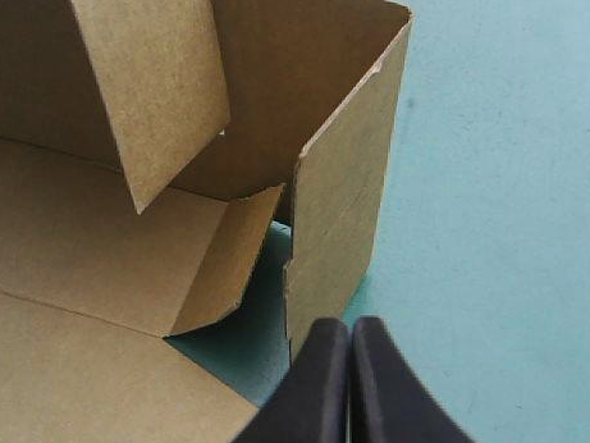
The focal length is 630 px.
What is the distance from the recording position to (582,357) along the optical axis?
0.373 m

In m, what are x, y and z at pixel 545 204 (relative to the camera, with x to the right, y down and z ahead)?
(0.173, -0.012, 0.427)

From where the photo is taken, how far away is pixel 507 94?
0.478 metres

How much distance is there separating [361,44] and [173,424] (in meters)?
0.220

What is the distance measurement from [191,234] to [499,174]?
0.218 m

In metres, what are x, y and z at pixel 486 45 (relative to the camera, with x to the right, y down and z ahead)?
(0.157, -0.144, 0.505)

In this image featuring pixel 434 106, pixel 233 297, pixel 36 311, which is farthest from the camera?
pixel 434 106

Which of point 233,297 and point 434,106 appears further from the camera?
point 434,106

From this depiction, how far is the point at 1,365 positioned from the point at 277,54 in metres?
0.227

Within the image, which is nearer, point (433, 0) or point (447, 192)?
point (447, 192)

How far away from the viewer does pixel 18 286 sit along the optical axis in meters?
0.396

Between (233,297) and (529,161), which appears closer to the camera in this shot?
(233,297)

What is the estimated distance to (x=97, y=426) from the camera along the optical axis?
1.129ft

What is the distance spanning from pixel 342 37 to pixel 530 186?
0.211 meters

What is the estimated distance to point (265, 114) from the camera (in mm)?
352

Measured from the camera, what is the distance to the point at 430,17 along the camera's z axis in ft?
1.709

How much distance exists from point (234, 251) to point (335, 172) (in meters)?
0.130

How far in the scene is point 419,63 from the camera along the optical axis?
494 millimetres

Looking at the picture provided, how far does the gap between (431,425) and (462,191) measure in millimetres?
368

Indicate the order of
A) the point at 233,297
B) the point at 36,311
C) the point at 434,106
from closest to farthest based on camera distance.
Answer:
the point at 233,297
the point at 36,311
the point at 434,106

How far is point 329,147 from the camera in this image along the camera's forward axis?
0.239 m

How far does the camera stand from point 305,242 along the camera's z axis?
262 millimetres

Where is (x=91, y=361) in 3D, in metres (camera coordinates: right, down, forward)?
(-0.114, 0.078, 0.369)
